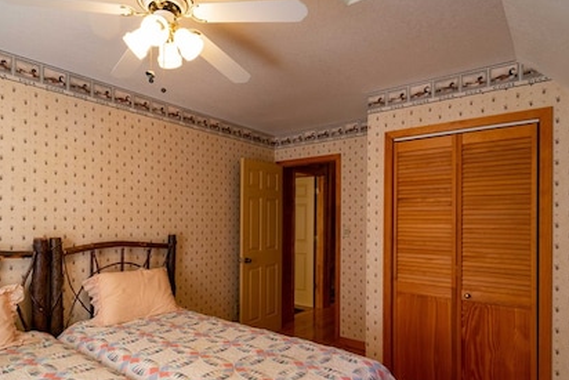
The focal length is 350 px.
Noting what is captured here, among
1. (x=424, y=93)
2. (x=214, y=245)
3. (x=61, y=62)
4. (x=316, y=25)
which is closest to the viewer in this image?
(x=316, y=25)

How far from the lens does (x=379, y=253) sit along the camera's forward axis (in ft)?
9.92

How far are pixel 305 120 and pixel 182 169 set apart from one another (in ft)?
4.64

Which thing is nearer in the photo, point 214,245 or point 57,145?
point 57,145

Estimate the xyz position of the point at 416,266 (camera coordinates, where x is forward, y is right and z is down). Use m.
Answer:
(2.89, 1.02, 0.61)

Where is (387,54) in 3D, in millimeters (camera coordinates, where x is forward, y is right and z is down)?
(2352, 637, -856)

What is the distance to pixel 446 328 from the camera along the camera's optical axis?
2725 millimetres

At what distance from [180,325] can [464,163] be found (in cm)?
234

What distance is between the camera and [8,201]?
212 cm

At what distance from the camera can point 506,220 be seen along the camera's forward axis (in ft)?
8.45

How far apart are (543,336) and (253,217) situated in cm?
253

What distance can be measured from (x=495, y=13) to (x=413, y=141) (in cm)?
116

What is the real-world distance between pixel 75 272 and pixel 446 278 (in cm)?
275

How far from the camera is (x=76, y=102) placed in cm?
250

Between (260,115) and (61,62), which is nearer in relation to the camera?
(61,62)

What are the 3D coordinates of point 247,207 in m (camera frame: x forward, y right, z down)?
(3.73, -0.41, 0.20)

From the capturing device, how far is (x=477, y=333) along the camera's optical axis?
8.59 ft

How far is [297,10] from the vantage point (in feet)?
4.30

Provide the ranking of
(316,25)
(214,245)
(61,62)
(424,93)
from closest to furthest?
(316,25) < (61,62) < (424,93) < (214,245)

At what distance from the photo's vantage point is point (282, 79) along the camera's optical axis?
2679 mm

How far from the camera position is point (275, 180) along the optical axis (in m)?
4.17

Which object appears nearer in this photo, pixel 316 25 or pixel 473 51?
pixel 316 25

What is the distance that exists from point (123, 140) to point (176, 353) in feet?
5.80
